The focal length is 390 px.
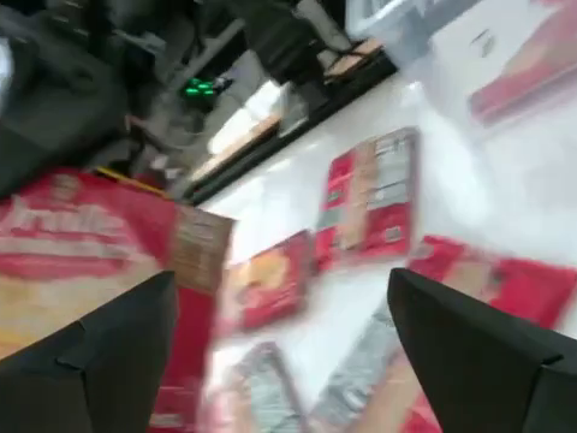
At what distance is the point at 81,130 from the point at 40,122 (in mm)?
18

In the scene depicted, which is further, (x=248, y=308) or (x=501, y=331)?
(x=248, y=308)

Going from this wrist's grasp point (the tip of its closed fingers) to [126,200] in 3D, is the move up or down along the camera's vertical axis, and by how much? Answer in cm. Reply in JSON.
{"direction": "up", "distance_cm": 2.7}

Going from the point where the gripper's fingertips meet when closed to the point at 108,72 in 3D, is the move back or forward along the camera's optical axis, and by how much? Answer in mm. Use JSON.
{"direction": "forward", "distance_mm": 45}

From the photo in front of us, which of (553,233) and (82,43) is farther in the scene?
(553,233)

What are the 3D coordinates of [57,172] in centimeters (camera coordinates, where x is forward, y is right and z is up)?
(16.3, -10.2, 1.9)

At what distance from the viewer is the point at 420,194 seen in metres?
0.36

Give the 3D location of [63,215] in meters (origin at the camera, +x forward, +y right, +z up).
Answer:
(0.156, -0.095, 0.000)

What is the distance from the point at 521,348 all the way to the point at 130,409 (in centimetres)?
6.9

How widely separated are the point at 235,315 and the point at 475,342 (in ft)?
1.17

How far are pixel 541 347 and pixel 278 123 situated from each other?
2.088 ft

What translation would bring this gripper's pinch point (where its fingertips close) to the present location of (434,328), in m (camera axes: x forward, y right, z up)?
(-0.020, 0.032, -0.005)

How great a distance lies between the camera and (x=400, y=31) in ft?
0.92

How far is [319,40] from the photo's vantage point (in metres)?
0.54

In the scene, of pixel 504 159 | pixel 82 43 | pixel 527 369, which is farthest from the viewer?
pixel 504 159

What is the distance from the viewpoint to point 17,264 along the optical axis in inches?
5.61

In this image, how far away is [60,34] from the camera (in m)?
0.15

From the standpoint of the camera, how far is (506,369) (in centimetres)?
6.9

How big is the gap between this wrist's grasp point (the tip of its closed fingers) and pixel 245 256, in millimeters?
393

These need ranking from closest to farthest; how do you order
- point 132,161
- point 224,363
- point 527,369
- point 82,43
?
point 527,369 → point 82,43 → point 132,161 → point 224,363

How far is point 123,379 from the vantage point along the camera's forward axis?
0.07 meters

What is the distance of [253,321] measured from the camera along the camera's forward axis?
38.7cm

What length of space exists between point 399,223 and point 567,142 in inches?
5.06

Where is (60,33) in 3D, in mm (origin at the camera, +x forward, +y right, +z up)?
(151, -93, 75)

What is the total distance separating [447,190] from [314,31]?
1.033 feet

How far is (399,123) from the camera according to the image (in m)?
0.45

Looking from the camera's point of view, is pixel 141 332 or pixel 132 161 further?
pixel 132 161
